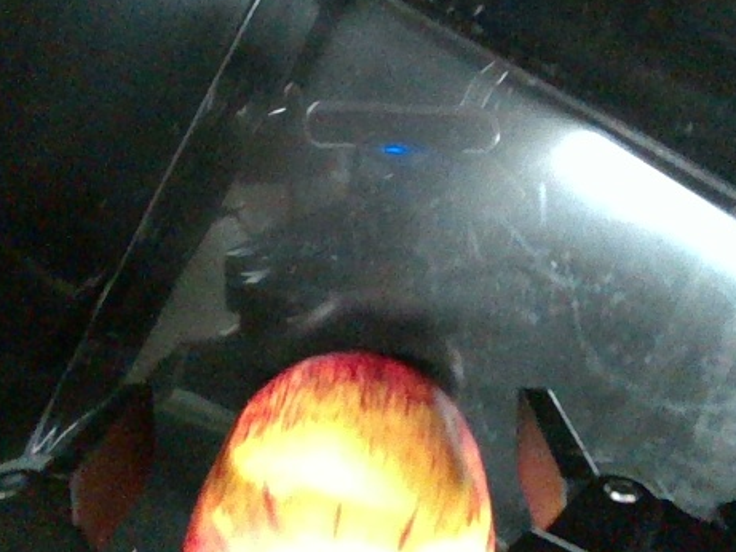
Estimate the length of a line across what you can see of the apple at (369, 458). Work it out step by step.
Real size ≈ 5.7 cm
Edge pixels: (216, 458), (481, 458)
Apparent size = 481 − 216 = 265 px
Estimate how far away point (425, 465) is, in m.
0.12
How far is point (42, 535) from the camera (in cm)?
8.7
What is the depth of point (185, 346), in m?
0.18
